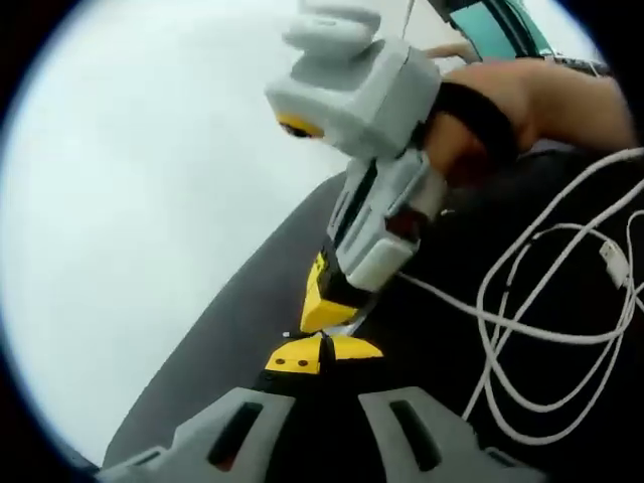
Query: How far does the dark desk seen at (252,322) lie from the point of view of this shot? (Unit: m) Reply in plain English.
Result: In this image, the depth of the dark desk seen at (252,322) is roughly 0.210 m.
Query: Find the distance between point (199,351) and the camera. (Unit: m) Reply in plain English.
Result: In camera coordinates, point (199,351) has a depth of 0.219 m.
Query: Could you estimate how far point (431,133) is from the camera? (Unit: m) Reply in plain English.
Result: In camera coordinates, point (431,133) has a depth of 0.074 m.
